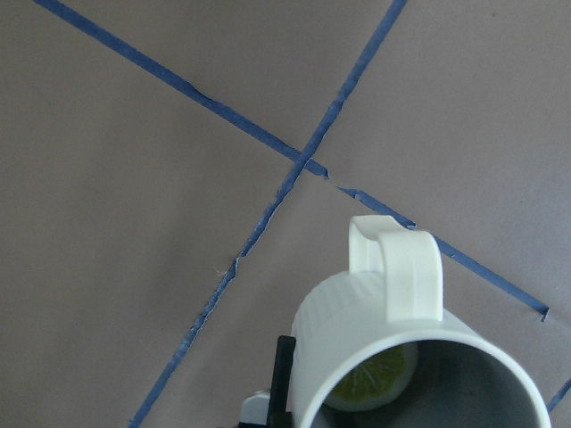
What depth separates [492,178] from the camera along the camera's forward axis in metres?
0.39

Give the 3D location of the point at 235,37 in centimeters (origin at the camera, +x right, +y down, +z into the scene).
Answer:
(-4.0, -14.3, 33.0)

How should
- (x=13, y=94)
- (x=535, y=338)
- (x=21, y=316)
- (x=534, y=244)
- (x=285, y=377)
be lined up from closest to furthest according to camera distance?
(x=285, y=377) → (x=13, y=94) → (x=21, y=316) → (x=534, y=244) → (x=535, y=338)

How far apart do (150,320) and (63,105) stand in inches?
7.92

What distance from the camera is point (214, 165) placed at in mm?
356

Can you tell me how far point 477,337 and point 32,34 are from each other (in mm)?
360

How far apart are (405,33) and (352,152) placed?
10.5 centimetres

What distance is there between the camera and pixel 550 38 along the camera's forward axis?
0.35 m

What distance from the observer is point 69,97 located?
329 mm

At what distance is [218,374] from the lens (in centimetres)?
41.1

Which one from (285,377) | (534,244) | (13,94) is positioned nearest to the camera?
(285,377)

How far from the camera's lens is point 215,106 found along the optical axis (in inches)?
13.49

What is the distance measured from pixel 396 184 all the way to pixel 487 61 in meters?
0.13

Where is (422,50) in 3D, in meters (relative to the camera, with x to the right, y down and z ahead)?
(0.114, -0.139, 0.347)

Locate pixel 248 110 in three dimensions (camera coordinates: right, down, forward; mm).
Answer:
(-31, -89, 346)

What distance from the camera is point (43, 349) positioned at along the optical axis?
1.264ft

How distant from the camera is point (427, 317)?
0.491 ft

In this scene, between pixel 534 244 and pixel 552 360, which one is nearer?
pixel 534 244

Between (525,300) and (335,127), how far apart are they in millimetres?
267

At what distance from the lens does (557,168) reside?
0.39m

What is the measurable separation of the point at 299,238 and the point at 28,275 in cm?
24.2

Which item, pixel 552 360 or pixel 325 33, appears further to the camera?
pixel 552 360

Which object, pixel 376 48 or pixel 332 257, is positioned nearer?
pixel 376 48
